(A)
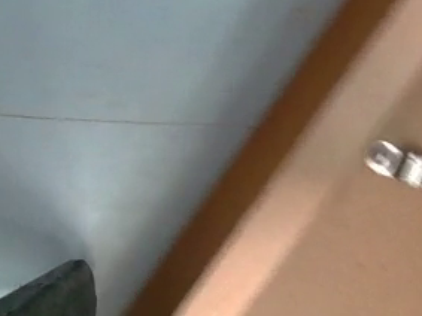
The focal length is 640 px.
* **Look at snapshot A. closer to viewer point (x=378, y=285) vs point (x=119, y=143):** point (x=119, y=143)
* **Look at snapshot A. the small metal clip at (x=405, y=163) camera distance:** 6.6 inches
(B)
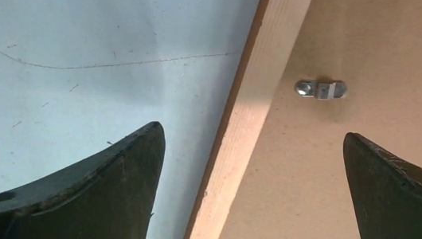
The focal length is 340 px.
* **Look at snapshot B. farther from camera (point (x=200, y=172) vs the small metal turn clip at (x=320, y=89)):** point (x=200, y=172)
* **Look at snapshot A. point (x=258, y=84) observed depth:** 5.8 inches
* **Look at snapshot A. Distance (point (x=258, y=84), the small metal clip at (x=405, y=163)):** 1.9 inches
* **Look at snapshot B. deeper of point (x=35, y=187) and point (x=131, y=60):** point (x=131, y=60)
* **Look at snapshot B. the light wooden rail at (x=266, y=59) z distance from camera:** 5.5 inches
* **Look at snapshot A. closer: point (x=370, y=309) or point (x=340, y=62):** point (x=340, y=62)
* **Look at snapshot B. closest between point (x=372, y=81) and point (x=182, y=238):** point (x=372, y=81)
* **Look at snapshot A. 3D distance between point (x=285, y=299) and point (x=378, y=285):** 1.2 inches
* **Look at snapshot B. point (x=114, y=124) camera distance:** 6.8 inches
